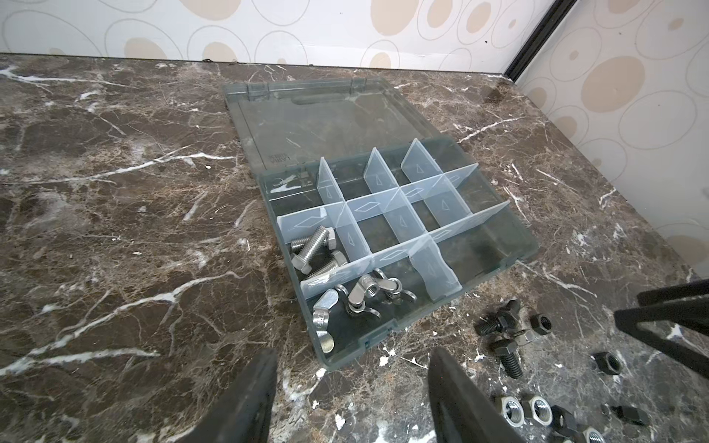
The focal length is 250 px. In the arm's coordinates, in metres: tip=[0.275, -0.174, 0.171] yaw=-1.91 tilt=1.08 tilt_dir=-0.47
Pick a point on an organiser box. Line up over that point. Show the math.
Organiser box: pixel (357, 347)
Going straight down, the gripper lands at: (310, 384)
Gap right in the image ≈ 0.031 m
Gap up in the image ≈ 0.023 m
Image right, in the arm's axes = (cos(yaw), sin(yaw)) = (cos(-1.91), sin(-1.91)) = (-0.333, -0.943)
Image up, in the arm's axes = (-sin(yaw), cos(yaw)) = (0.943, -0.333)
Move = gap right × image right + gap up × image up = 0.031 × (-0.333, -0.943) + 0.023 × (0.943, -0.333) = (0.011, -0.037) m
Target = tip + move = (0.275, -0.174) + (0.011, -0.037) = (0.286, -0.211) m
Length of the move = √(0.011² + (-0.037)²) = 0.039 m
Lined up already (within 0.02 m)? 0.039 ≥ 0.02, so no
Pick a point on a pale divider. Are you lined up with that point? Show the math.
Pale divider: pixel (437, 268)
Going straight down, the gripper lands at: (310, 384)
Gap right in the image ≈ 0.125 m
Gap up in the image ≈ 0.100 m
Image right, in the arm's axes = (cos(yaw), sin(yaw)) = (cos(-1.91), sin(-1.91)) = (-0.333, -0.943)
Image up, in the arm's axes = (-sin(yaw), cos(yaw)) = (0.943, -0.333)
Move = gap right × image right + gap up × image up = 0.125 × (-0.333, -0.943) + 0.100 × (0.943, -0.333) = (0.053, -0.151) m
Target = tip + move = (0.275, -0.174) + (0.053, -0.151) = (0.328, -0.325) m
Length of the move = √(0.053² + (-0.151)²) = 0.160 m
Lined up (within 0.02 m)? 0.160 ≥ 0.02, so no
